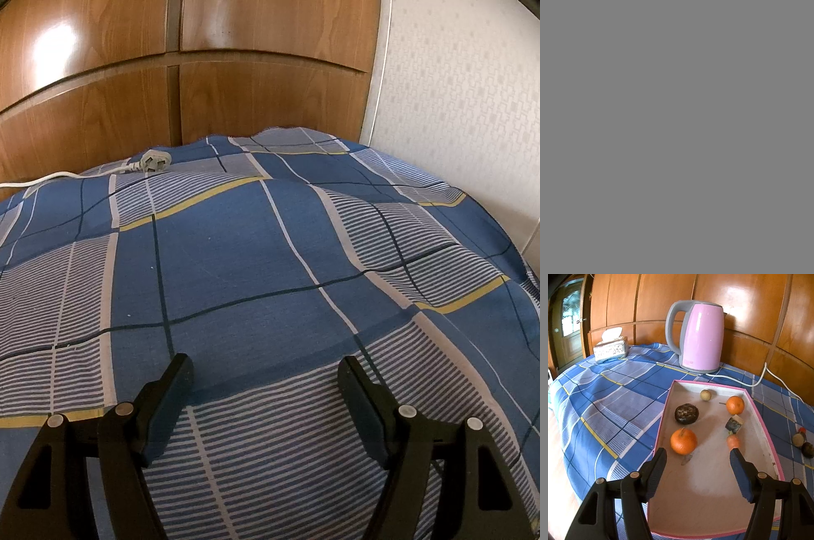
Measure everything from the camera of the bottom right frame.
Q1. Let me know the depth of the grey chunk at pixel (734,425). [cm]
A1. 21.2 centimetres

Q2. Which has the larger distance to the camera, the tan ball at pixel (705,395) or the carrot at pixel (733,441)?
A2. the tan ball

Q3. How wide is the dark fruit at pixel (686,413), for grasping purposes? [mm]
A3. 44 millimetres

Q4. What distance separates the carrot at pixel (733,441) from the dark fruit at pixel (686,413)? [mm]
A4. 95 millimetres

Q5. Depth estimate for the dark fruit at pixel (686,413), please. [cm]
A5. 22.5 centimetres

